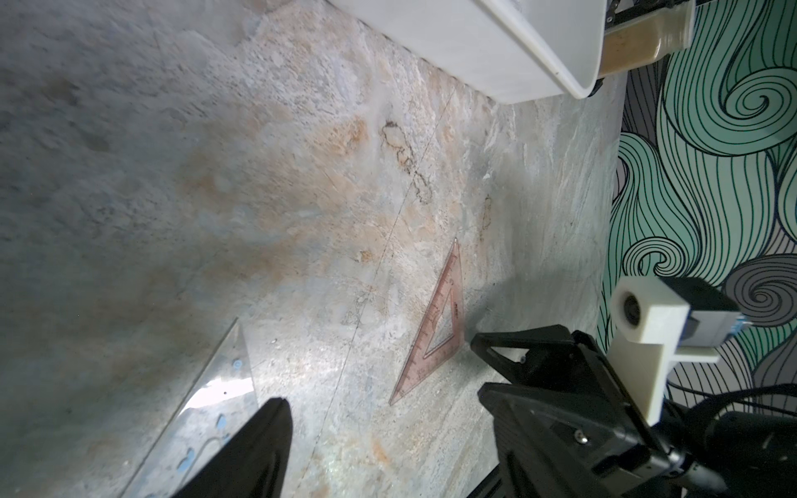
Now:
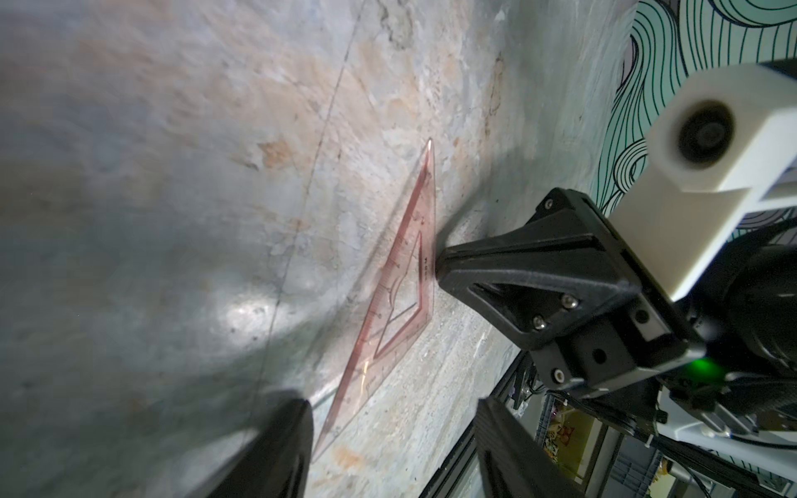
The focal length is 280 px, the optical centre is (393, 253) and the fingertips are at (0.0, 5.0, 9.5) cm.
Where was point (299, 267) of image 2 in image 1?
[368, 310]
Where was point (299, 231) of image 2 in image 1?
[371, 291]
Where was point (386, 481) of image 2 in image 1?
[404, 494]
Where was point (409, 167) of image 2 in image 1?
[428, 261]
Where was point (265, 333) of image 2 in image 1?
[349, 342]
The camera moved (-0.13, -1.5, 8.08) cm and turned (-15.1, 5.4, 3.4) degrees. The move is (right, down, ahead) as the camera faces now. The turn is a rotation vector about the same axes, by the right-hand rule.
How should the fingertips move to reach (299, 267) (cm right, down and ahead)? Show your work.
Same point in image 1: (368, 310)
Lens distortion: small
Without the rotation = (368, 310) rotated by (15.1, -5.4, -3.4) degrees = (343, 238)
Disparity in x = 343 − 299 = 44 px
Pixels from centre = 343 − 393 = -50 px
Depth = (focal length × move right − pixels from centre × move ahead) / disparity = (280 × (-0.13) − (-50) × 8.08) / 44 = (-36.4 − (-404)) / 44 = 367.6 / 44 = 8.4 cm
Right of the camera = (x − centre x) × depth / focal length = (299 − 393) × 8.4 / 280 = -2.8 cm
Down from the camera = (y − centre y) × depth / focal length = (267 − 253) × 8.4 / 280 = 0.4 cm
Offset = (right, down, depth) − fingertips = (-2.8, 0.4, 8.4) − (0.0, 5.0, 9.5) = (-2.8, -4.6, -1.1) cm
Would closing now pinch that exact spot? no
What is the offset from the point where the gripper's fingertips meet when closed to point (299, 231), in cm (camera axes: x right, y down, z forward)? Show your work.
Same point in image 1: (371, 291)
Lens distortion: small
Without the rotation = (371, 291) rotated by (15.1, -5.4, -3.4) degrees = (344, 219)
Disparity in x = 344 − 299 = 45 px
Pixels from centre = 344 − 393 = -49 px
Depth = (focal length × move right − pixels from centre × move ahead) / disparity = (280 × (-0.13) − (-49) × 8.08) / 45 = (-36.4 − (-395.92)) / 45 = 359.52 / 45 = 8.0 cm
Right of the camera = (x − centre x) × depth / focal length = (299 − 393) × 8.0 / 280 = -2.7 cm
Down from the camera = (y − centre y) × depth / focal length = (231 − 253) × 8.0 / 280 = -0.6 cm
Offset = (right, down, depth) − fingertips = (-2.7, -0.6, 8.0) − (0.0, 5.0, 9.5) = (-2.7, -5.6, -1.5) cm
Would closing now pinch that exact spot? no
